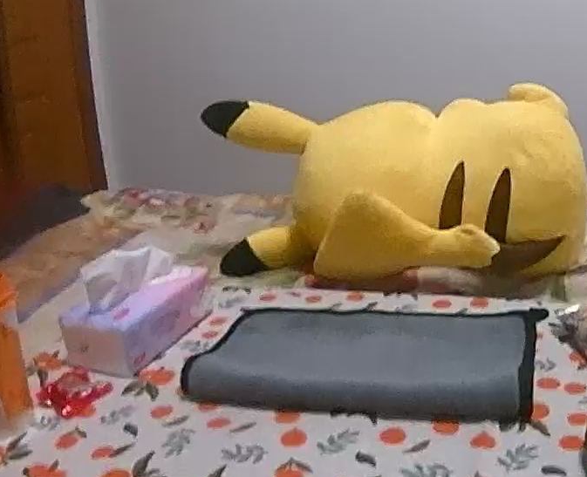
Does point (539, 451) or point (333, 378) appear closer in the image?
point (539, 451)

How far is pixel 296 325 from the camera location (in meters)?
0.667

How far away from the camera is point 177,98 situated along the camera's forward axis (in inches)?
83.85

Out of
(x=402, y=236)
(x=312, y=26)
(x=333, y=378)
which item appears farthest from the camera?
(x=312, y=26)

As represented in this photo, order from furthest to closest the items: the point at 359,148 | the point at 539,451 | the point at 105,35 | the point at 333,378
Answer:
the point at 105,35, the point at 359,148, the point at 333,378, the point at 539,451

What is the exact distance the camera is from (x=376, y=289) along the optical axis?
807mm

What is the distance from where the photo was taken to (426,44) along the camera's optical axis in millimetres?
1791

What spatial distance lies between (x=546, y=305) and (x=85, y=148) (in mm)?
1861

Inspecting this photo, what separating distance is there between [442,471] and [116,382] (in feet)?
1.100

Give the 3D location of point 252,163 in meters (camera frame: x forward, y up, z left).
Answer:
(2.105, 0.245, 0.137)

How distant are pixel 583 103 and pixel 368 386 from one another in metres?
1.477

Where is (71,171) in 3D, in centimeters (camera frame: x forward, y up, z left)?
(212.3, 24.4, 76.7)

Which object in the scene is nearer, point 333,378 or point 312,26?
point 333,378

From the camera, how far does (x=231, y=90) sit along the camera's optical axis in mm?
2051

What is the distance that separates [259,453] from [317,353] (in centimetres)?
13.9

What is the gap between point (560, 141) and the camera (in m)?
0.738

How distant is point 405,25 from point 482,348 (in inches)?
56.51

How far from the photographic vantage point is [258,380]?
1.781 feet

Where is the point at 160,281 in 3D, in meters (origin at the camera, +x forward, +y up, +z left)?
(0.697, -0.043, 0.146)

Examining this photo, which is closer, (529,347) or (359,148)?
(529,347)

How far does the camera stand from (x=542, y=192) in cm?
72.7

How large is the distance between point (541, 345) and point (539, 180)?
9.15 inches

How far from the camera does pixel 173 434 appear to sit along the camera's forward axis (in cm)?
51.3
